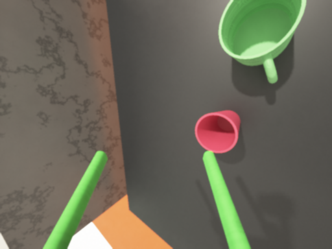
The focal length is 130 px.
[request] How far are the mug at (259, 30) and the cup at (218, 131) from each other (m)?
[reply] 0.185 m or so.
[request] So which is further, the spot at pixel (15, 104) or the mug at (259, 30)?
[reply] The more distant is the spot at pixel (15, 104).
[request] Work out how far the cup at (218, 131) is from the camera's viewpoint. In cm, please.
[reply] 27.6 cm.
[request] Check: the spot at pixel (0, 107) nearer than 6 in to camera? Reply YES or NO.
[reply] NO
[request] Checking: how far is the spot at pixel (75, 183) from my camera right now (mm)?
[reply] About 539 mm from the camera.
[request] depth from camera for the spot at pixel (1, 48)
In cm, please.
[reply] About 33.5 cm from the camera.
